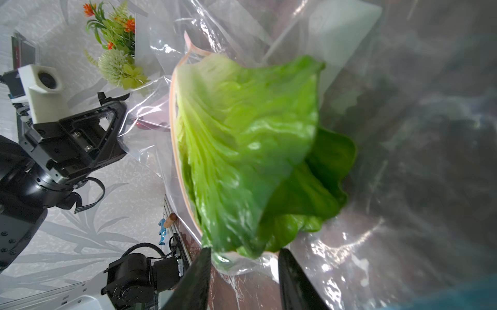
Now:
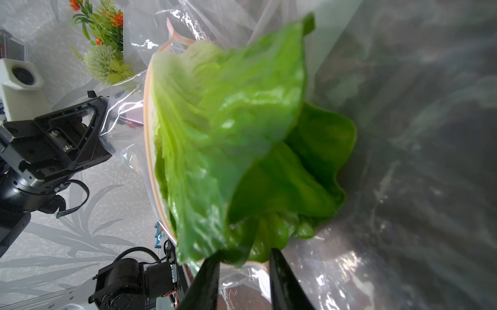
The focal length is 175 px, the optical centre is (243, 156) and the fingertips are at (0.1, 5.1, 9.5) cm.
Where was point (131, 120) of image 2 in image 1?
[148, 122]
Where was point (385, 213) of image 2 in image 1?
[378, 203]
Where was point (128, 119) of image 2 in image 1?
[145, 121]
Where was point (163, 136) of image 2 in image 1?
[190, 145]
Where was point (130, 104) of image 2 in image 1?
[147, 108]
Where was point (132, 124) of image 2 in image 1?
[146, 125]
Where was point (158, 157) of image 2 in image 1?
[184, 163]
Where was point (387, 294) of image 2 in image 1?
[380, 269]
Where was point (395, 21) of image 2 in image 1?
[387, 47]
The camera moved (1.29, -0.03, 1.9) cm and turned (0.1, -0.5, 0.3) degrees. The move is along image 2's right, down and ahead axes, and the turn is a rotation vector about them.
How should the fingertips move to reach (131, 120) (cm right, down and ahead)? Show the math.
Same point in image 1: (148, 122)
Lens distortion: small
With the camera's turn undone = (148, 122) rotated by (-0.1, 0.5, -0.3) degrees = (150, 123)
Disparity in x = 150 − 131 = 19 px
Pixels from centre = 150 − 243 = -93 px
Depth = (focal length × move right − pixels from centre × move ahead) ÷ disparity = (175 × 1.29 − (-93) × 1.9) ÷ 19 = (225.75 − (-176.7)) ÷ 19 = 402.45 ÷ 19 = 21.2 cm
Right of the camera ≈ -13.5 cm
Down from the camera ≈ -4.0 cm
From the fingertips = (right, down, depth) − fingertips = (-13.5, -4.0, 21.2) − (0.1, 5.1, 9.5) = (-13.6, -9.1, 11.7) cm
Between the fingers? no
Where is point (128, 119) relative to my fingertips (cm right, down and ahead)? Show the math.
Same point in image 1: (145, 121)
Lens distortion: small
With the camera's turn undone = (145, 121) rotated by (-0.1, 0.5, -0.3) degrees = (147, 122)
Disparity in x = 147 − 128 = 19 px
Pixels from centre = 147 − 243 = -96 px
Depth = (focal length × move right − pixels from centre × move ahead) ÷ disparity = (175 × 1.29 − (-96) × 1.9) ÷ 19 = (225.75 − (-182.4)) ÷ 19 = 408.15 ÷ 19 = 21.5 cm
Right of the camera ≈ -14.1 cm
Down from the camera ≈ -4.2 cm
From the fingertips = (right, down, depth) − fingertips = (-14.1, -4.2, 21.5) − (0.1, 5.1, 9.5) = (-14.2, -9.3, 12.0) cm
Between the fingers? no
